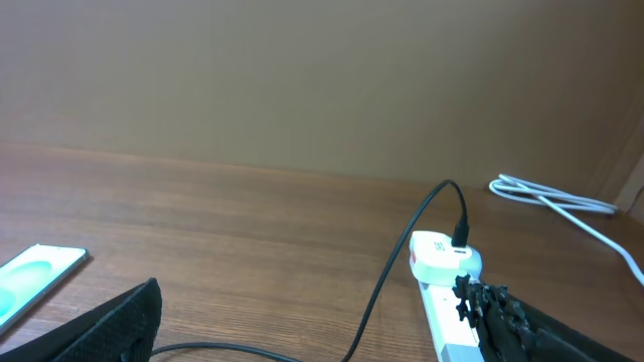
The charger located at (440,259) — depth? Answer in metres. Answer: 0.331 metres.
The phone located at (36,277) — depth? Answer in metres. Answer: 0.325 metres.
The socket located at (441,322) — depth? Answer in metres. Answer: 0.300 metres.
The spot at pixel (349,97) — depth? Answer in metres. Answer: 0.570 metres.
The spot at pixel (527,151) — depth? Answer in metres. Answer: 0.585 metres.
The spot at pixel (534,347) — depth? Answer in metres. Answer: 0.070 metres.
